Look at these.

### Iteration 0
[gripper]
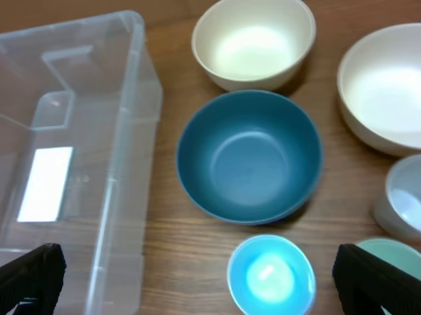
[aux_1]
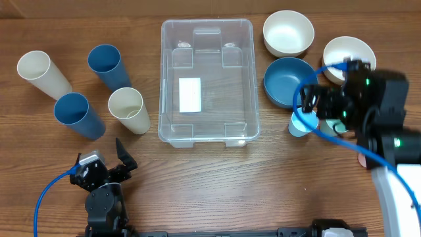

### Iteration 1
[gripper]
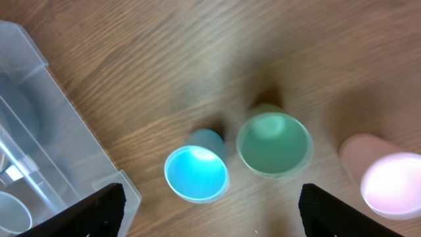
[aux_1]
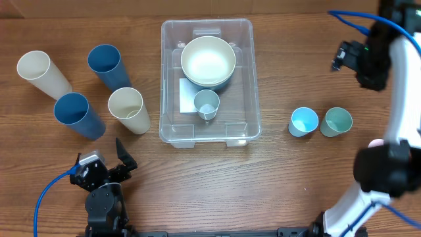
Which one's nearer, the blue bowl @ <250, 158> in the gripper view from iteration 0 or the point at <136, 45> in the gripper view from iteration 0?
point at <136, 45> in the gripper view from iteration 0
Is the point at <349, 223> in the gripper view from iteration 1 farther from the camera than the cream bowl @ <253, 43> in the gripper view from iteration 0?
No.
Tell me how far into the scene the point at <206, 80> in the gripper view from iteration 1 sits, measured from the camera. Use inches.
11.9
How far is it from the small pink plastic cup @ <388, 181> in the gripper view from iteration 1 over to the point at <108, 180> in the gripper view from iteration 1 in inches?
16.4
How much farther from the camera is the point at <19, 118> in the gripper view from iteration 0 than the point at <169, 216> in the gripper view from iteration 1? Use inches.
2.8
